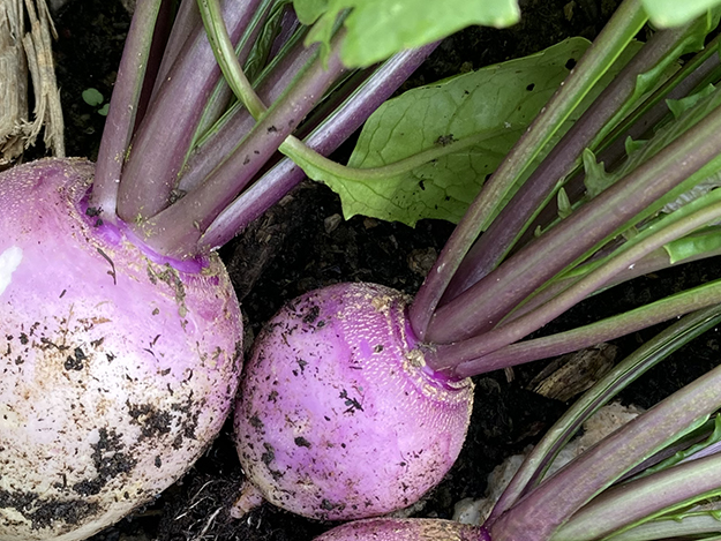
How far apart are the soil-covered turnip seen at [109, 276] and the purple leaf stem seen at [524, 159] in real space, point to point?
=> 8.7 cm.
